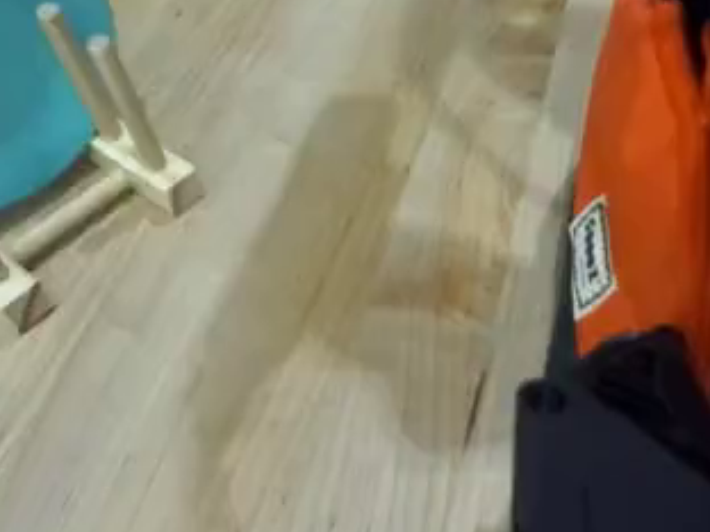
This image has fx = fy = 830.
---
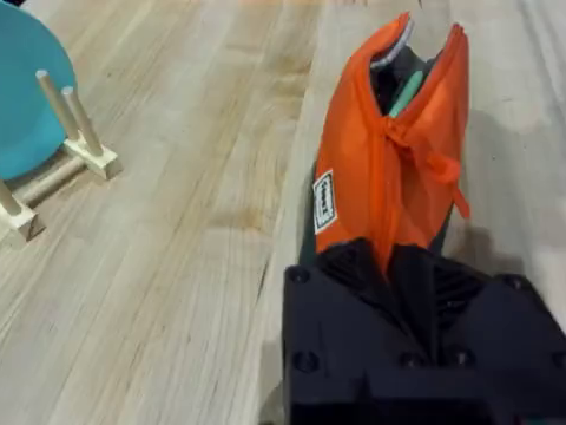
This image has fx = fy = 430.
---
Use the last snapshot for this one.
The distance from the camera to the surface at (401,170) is 22.1 cm.
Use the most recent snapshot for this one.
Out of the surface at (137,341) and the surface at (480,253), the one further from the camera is the surface at (480,253).
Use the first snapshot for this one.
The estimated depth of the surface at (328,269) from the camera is 30.9 cm.
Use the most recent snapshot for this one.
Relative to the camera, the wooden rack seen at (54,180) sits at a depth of 30.0 cm.
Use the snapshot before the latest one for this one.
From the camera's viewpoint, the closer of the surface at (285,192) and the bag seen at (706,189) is the bag seen at (706,189).
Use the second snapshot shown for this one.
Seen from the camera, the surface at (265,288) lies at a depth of 26.7 cm.
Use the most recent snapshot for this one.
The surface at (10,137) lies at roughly 28.3 cm from the camera.
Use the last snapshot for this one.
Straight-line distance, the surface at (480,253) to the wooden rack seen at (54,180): 29.8 cm.
